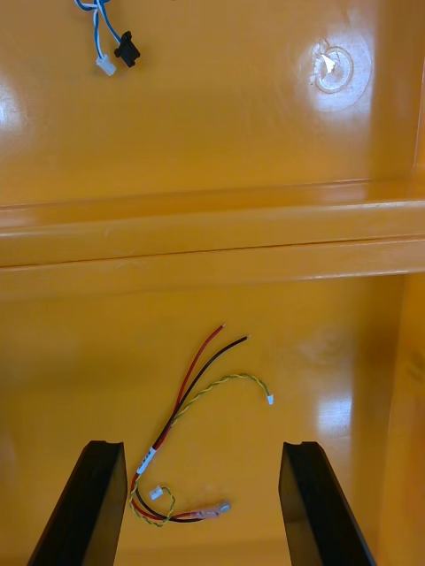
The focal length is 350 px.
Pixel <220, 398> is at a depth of 23 cm.
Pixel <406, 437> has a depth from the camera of 23 cm.
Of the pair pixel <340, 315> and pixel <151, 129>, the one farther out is pixel <340, 315>.
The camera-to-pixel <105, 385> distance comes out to 23 cm.
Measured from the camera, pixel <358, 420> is 24 cm away.
